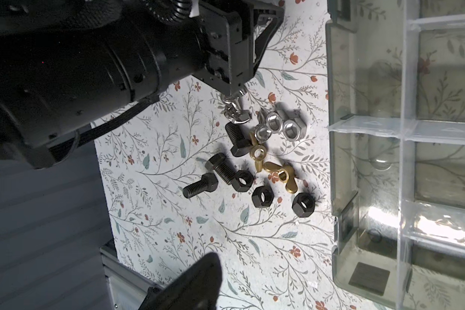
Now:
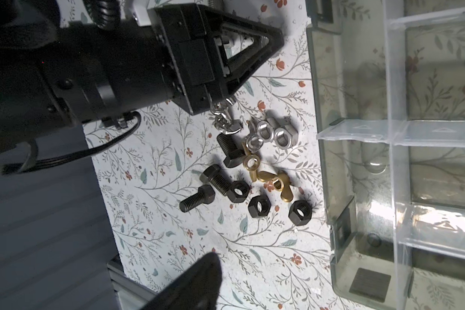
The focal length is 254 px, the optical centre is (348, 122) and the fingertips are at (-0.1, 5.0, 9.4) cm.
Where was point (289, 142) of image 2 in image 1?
[297, 135]
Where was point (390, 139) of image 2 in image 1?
[401, 135]
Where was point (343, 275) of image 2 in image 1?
[343, 268]
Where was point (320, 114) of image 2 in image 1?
[333, 108]
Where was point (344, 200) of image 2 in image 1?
[348, 194]
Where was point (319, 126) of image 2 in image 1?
[331, 119]
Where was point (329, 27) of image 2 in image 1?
[346, 24]
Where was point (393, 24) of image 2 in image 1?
[411, 25]
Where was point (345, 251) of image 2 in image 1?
[346, 246]
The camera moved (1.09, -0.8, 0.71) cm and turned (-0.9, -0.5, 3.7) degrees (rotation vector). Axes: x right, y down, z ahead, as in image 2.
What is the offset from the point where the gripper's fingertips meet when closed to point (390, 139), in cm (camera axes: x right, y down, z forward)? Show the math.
Match in image 1: (401, 135)
Lens distortion: small
Without the rotation = (401, 135) rotated by (0.9, 0.5, -3.7) degrees = (404, 128)
Disparity in x = 404 - 390 = 14 px
Pixels from centre = 404 - 348 = 56 px
Depth = (focal length · move right - pixels from centre · move ahead) / disparity = (254 · 1.09 - 56 · 0.71) / 14 = (276.86 - 39.76) / 14 = 237.1 / 14 = 16.9 cm
Right of the camera = (x - centre x) · depth / focal length = (390 - 348) · 16.9 / 254 = 2.8 cm
Down from the camera = (y - centre y) · depth / focal length = (139 - 122) · 16.9 / 254 = 1.1 cm
From the fingertips = (right, down, depth) - fingertips = (2.8, 1.1, 16.9) - (-0.1, 5.0, 9.4) = (2.9, -3.9, 7.5) cm
Between the fingers? no
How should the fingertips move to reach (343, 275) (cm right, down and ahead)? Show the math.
Match in image 1: (343, 268)
Lens distortion: small
Without the rotation = (343, 268) rotated by (0.9, 0.5, -3.7) degrees = (354, 263)
Disparity in y = 263 - 275 = -12 px
Pixels from centre = 263 - 122 = 141 px
Depth = (focal length · move down - pixels from centre · move ahead) / disparity = (254 · (-0.8) - 141 · 0.71) / (-12) = (-203.2 - 100.11) / (-12) = -303.31 / (-12) = 25.3 cm
Right of the camera ≈ -0.4 cm
Down from the camera ≈ 14.3 cm
From the fingertips = (right, down, depth) - fingertips = (-0.4, 14.3, 25.3) - (-0.1, 5.0, 9.4) = (-0.3, 9.3, 15.9) cm
Between the fingers? no
